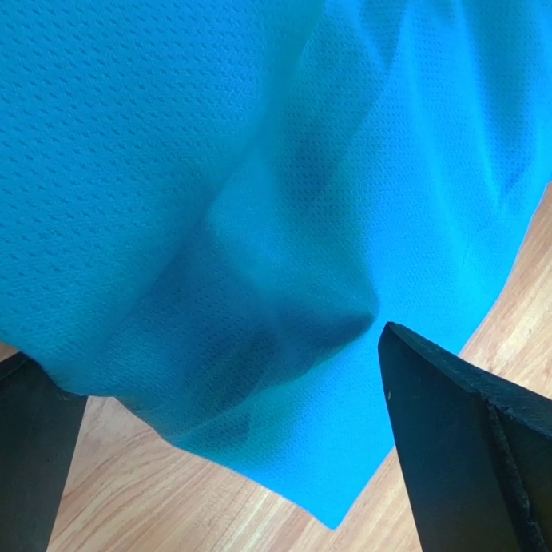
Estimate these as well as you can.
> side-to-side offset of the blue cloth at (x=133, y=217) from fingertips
18 millimeters to the left
